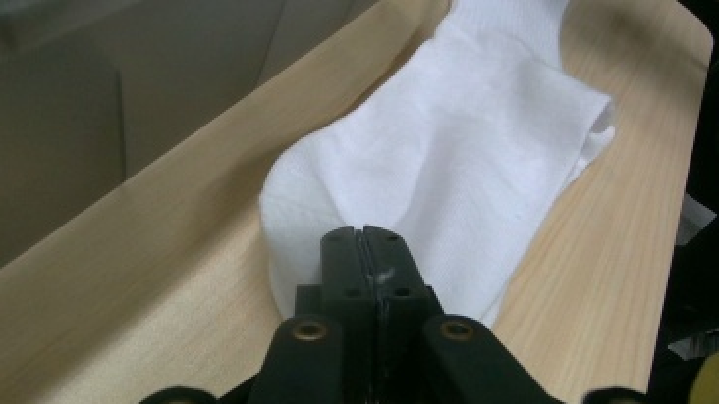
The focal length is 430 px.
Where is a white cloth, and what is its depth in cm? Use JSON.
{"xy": [444, 165], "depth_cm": 16.2}
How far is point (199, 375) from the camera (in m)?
0.114
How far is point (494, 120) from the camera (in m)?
0.179
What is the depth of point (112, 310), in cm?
11.3
